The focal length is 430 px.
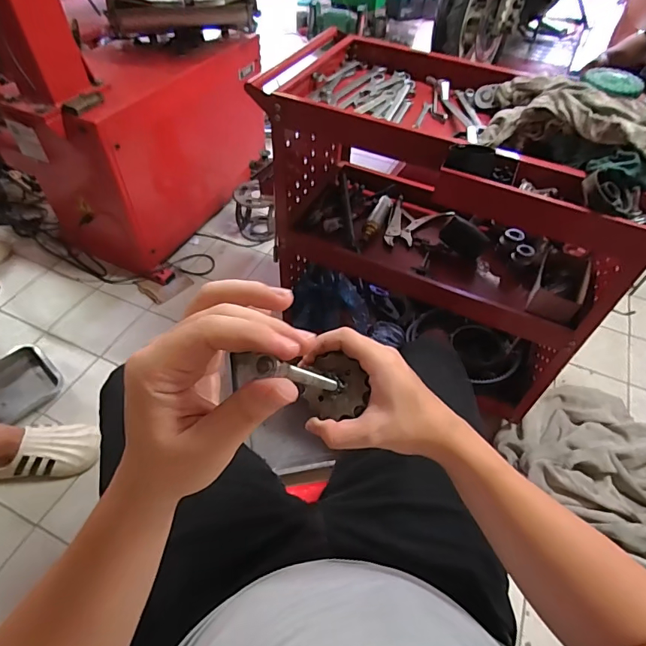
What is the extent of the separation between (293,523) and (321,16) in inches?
104.64

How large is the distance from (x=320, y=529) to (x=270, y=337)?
13.53 inches

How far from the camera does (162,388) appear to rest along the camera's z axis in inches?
7.75

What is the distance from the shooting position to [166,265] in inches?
55.01

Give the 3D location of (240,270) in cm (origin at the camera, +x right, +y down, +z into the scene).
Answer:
(-27.2, -17.5, 141.2)

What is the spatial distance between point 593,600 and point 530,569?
0.138 ft

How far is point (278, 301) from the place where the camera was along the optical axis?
0.729 feet

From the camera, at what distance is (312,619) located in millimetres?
312

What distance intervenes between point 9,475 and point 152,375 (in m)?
1.021

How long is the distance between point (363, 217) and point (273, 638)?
88.8cm

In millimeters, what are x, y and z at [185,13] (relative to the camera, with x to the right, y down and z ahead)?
(-353, -795, 1099)

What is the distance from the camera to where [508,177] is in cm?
62.4

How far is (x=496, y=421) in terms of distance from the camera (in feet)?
3.539

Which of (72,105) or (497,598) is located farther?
(72,105)

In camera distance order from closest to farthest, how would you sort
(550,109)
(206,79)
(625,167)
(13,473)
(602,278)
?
(625,167), (550,109), (602,278), (13,473), (206,79)

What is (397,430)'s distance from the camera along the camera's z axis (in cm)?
32.3

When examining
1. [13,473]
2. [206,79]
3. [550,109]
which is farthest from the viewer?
[206,79]

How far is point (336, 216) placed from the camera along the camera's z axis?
1040 millimetres

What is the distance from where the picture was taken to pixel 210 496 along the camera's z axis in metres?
0.471

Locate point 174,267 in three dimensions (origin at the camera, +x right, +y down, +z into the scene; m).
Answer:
(-0.484, -0.180, 1.395)

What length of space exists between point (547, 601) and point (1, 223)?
180.4cm

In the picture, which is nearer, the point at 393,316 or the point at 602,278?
the point at 602,278

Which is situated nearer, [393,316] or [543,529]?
[543,529]
